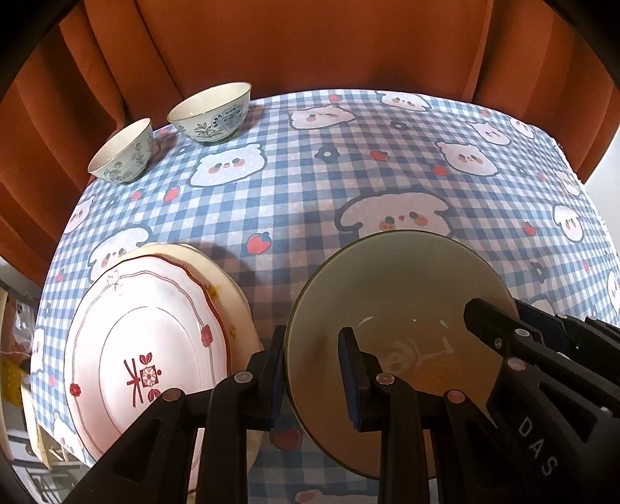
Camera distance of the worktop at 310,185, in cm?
23.8
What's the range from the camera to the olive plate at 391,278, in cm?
13.2
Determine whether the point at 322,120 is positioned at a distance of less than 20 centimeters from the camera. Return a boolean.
false
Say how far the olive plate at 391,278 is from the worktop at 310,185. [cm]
14.9
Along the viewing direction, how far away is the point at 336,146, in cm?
26.8
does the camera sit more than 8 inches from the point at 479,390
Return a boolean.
false
